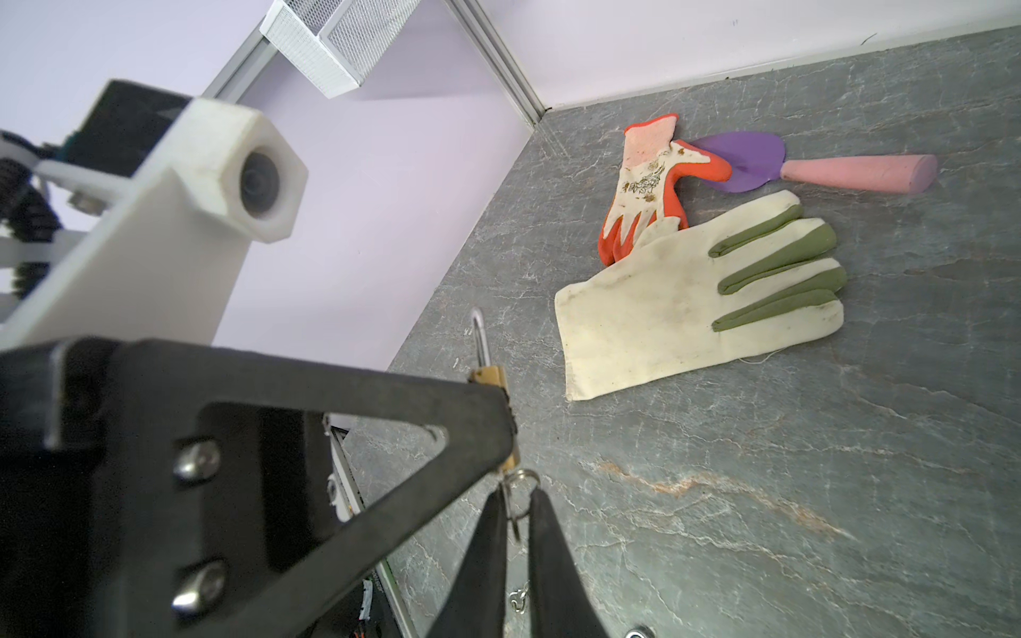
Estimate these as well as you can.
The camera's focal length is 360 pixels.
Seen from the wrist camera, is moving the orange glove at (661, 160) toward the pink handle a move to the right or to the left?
right
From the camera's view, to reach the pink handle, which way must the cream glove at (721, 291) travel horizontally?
right
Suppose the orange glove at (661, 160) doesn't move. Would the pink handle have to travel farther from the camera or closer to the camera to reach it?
farther
